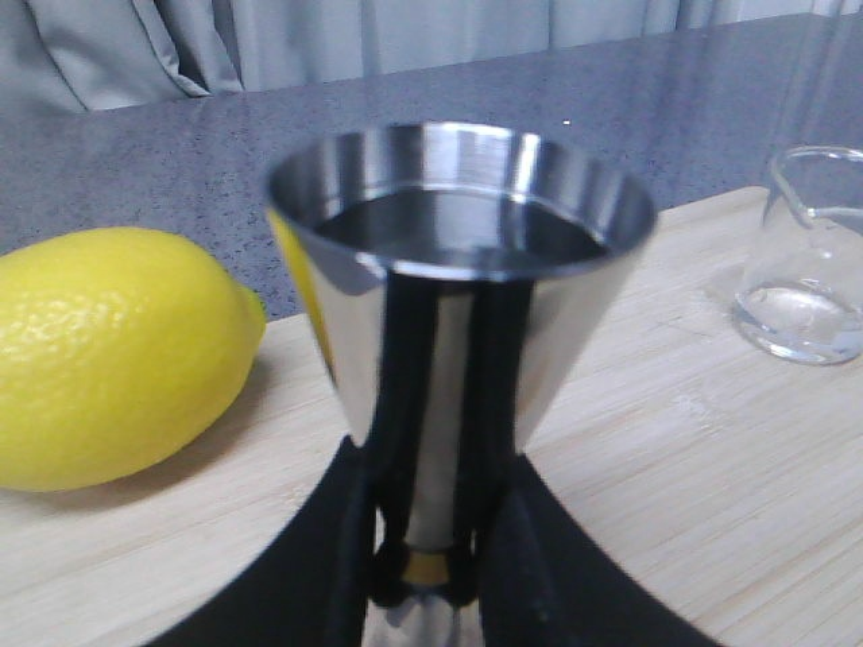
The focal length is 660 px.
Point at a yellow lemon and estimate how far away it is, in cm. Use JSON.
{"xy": [108, 352], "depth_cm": 15.5}
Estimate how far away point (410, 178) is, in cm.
9.9
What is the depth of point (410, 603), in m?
0.098
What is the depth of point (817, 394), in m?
0.219
